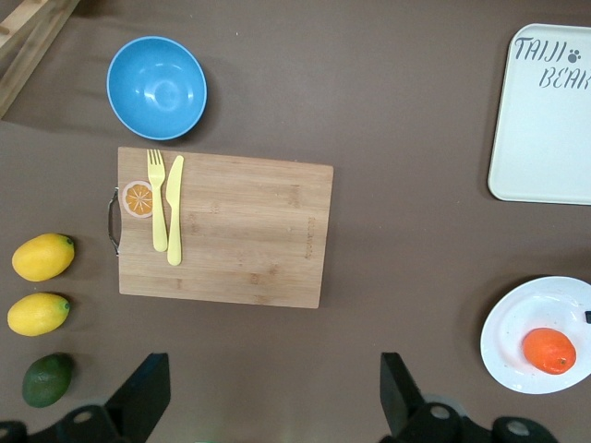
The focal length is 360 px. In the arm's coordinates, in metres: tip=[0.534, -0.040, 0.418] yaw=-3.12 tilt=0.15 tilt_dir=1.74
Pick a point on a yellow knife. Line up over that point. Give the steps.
Yellow knife: pixel (173, 185)
Where the gripper would land: (285, 204)
Gap right in the image ≈ -0.172 m
Gap up in the image ≈ 0.036 m
Image right, in the arm's axes = (cos(yaw), sin(yaw)) = (cos(-3.12), sin(-3.12)) = (-1.000, -0.022)
Image up, in the arm's axes = (-sin(yaw), cos(yaw)) = (0.022, -1.000)
Move = gap right × image right + gap up × image up = -0.172 × (-1.000, -0.022) + 0.036 × (0.022, -1.000) = (0.173, -0.032) m
New position = tip + move = (0.534, -0.040) + (0.173, -0.032) = (0.707, -0.072) m
Distance to move = √(0.173² + (-0.032)²) = 0.176 m
Lined up before moving (within 0.02 m)? 0.176 ≥ 0.02, so no
